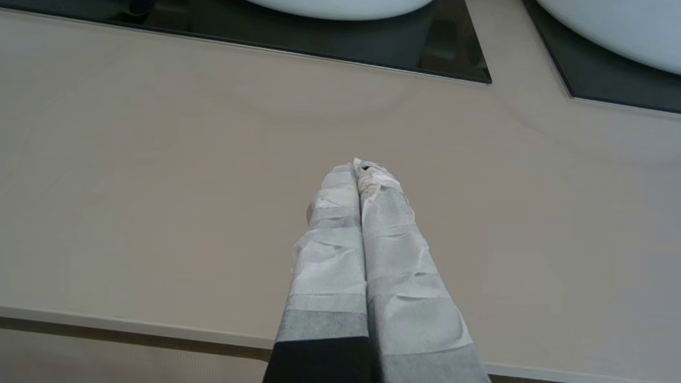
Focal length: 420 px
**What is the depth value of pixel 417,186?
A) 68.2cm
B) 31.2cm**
B)

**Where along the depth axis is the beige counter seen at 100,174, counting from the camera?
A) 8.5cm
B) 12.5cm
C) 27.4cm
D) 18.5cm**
C)

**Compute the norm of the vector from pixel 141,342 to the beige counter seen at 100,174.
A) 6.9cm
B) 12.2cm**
B)

